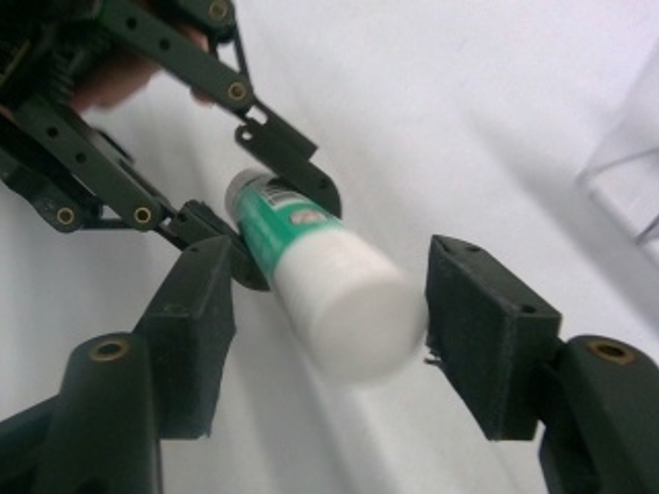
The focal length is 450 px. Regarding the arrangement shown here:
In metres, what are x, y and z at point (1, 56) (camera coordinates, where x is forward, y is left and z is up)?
(0.108, 0.085, 0.050)

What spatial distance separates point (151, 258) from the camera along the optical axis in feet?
0.713

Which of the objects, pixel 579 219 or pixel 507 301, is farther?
pixel 579 219

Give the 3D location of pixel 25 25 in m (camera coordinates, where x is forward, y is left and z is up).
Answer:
(0.107, 0.078, 0.057)

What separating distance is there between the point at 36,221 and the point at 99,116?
0.277ft

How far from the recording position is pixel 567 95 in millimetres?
257

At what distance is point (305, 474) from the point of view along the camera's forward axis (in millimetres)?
163

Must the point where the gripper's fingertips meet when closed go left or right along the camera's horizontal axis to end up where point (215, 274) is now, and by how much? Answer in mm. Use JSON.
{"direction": "left", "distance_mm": 20}

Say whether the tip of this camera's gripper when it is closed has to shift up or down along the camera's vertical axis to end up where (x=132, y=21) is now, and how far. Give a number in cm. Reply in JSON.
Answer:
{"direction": "up", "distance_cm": 6.7}

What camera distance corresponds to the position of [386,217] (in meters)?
0.222

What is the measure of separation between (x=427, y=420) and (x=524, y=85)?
19.8 cm

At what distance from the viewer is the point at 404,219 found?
22.1cm

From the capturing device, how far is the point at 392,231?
0.713ft

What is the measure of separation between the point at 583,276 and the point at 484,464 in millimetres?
90

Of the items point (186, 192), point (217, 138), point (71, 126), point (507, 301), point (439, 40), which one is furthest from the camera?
point (439, 40)

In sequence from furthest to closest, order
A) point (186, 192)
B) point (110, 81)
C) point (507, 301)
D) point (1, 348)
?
point (186, 192), point (1, 348), point (110, 81), point (507, 301)

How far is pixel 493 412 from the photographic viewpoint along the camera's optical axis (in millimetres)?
80

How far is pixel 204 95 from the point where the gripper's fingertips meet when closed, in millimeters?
63

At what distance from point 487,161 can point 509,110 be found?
0.041 m

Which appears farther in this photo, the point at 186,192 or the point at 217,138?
the point at 217,138

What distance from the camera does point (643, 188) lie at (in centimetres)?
21.8

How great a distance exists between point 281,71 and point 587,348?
10.41 inches

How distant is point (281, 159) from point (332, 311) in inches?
2.25

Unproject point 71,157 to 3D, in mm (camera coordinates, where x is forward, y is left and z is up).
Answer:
(118, 72, 25)

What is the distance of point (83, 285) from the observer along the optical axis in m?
0.211

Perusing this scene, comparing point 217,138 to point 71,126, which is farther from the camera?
point 217,138

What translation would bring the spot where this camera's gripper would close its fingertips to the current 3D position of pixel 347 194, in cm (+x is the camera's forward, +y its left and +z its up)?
(11.9, -1.0, 3.3)
